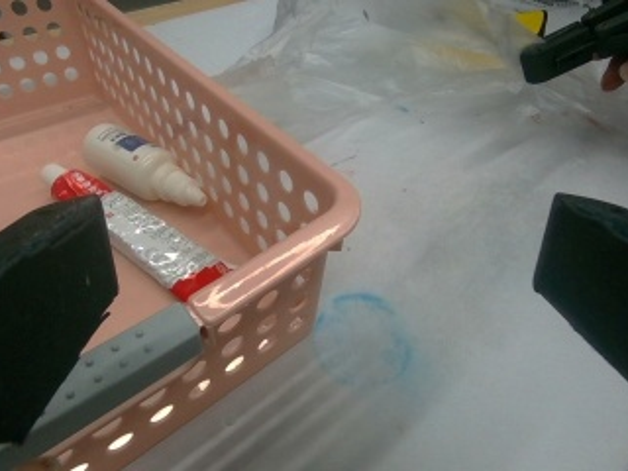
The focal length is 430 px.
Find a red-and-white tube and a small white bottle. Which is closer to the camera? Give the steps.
Red-and-white tube: pixel (163, 252), depth ≈ 21.1 cm
Small white bottle: pixel (132, 161), depth ≈ 23.3 cm
Compare the depths: 21.1 < 23.3
Answer: red-and-white tube
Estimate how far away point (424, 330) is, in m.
0.201
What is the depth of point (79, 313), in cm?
7.3
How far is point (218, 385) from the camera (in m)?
0.165
